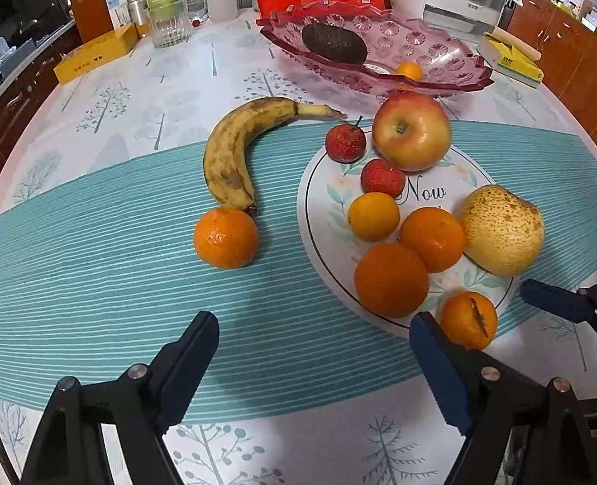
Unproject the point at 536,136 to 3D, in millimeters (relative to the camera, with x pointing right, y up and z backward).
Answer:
(352, 159, -277)

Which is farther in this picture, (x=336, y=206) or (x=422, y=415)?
(x=336, y=206)

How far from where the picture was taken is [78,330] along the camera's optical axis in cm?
15.4

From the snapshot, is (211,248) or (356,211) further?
(356,211)

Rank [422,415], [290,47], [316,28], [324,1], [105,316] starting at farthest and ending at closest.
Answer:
[324,1], [316,28], [290,47], [105,316], [422,415]

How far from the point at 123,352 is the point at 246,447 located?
0.331ft

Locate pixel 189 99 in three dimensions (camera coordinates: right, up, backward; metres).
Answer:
(-0.127, 0.163, -0.273)

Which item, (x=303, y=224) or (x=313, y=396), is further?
(x=303, y=224)

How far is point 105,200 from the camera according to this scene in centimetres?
20.7

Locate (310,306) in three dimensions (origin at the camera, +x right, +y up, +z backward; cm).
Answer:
(0.7, -4.0, -17.0)

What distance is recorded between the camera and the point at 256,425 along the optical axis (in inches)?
5.34

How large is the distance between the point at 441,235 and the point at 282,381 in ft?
0.430

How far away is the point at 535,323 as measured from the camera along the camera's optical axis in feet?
0.521

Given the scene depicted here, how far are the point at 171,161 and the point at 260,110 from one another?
0.092m

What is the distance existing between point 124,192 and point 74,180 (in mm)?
88

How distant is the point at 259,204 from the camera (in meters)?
0.205

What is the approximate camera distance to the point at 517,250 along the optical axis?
13.9cm

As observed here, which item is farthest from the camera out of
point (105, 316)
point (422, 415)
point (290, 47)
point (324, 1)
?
point (324, 1)

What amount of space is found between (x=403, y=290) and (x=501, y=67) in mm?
557

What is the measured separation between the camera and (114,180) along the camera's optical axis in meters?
0.218

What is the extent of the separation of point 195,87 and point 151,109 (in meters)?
0.060

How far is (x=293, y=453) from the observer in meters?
0.128

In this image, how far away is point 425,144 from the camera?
182 mm
